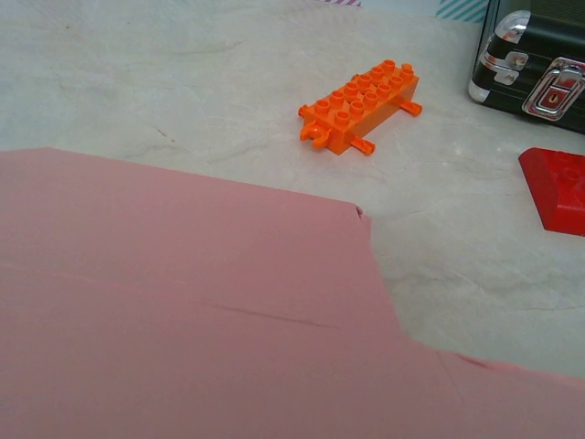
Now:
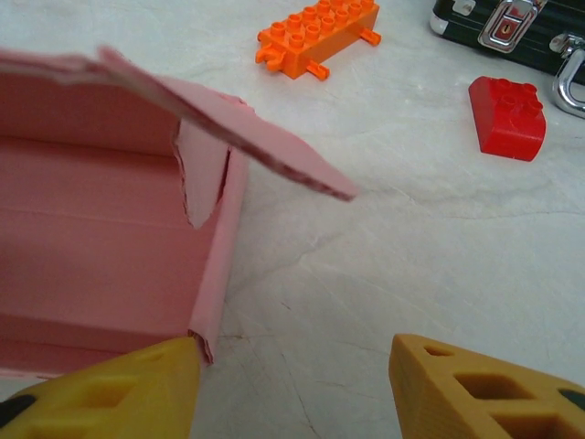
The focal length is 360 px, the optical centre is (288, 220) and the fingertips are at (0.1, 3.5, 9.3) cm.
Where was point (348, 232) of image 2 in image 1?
[417, 330]
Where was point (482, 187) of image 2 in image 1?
[553, 271]
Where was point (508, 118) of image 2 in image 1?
[573, 193]
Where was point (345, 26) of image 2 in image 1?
[387, 99]
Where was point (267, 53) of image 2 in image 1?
[311, 130]
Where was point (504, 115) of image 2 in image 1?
[568, 190]
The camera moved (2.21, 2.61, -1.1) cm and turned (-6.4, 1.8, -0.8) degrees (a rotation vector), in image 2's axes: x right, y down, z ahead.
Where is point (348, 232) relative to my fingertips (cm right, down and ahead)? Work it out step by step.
Same point in image 1: (417, 330)
Lens distortion: small
Corrected for the turn = (417, 330) rotated by (6.4, -1.8, 0.8) degrees = (400, 288)
Shift in y = 288 − 232 = 56 px
Pixels from centre = 288 − 220 = 68 px
Depth = (focal length × move down − pixels from centre × move ahead) / shift = (360 × 2.61 − 68 × (-1.1)) / 56 = (939.6 − (-74.8)) / 56 = 1014.4 / 56 = 18.1 cm
Right of the camera = (x − centre x) × depth / focal length = (348 − 288) × 18.1 / 360 = 3.0 cm
Down from the camera = (y − centre y) × depth / focal length = (232 − 220) × 18.1 / 360 = 0.6 cm
From the fingertips = (right, down, depth) − fingertips = (3.0, 0.6, 18.1) − (0.1, 3.5, 9.3) = (2.9, -2.9, 8.8) cm
Between the fingers? no
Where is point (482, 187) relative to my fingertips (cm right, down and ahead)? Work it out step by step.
Same point in image 1: (553, 271)
Lens distortion: small
Corrected for the turn = (553, 271) rotated by (6.4, -1.8, 0.8) degrees = (533, 233)
Shift in x = 533 − 482 = 51 px
Pixels from centre = 533 − 288 = 245 px
Depth = (focal length × move right − pixels from centre × move ahead) / shift = (360 × 2.21 − 245 × (-1.1)) / 51 = (795.6 − (-269.5)) / 51 = 1065.1 / 51 = 20.9 cm
Right of the camera = (x − centre x) × depth / focal length = (482 − 288) × 20.9 / 360 = 11.3 cm
Down from the camera = (y − centre y) × depth / focal length = (187 − 220) × 20.9 / 360 = -1.9 cm
From the fingertips = (right, down, depth) − fingertips = (11.3, -1.9, 20.9) − (0.1, 3.5, 9.3) = (11.2, -5.4, 11.6) cm
Between the fingers? no
